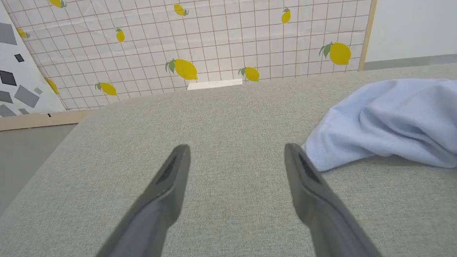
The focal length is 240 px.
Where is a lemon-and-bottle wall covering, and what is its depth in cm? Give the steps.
Location: (134, 30)
Opposite edges: (22, 37), (364, 37)
Span in the image = 364 - 22 = 342 px
Physical span: about 124.8 cm
Depth = focal length * physical span / span in the image = 240 * 124.8 / 342 = 87.6 cm
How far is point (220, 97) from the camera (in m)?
0.41
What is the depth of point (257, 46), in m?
0.88
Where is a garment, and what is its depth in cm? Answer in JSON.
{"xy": [443, 123], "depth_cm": 23.2}
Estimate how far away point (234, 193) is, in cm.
23.9
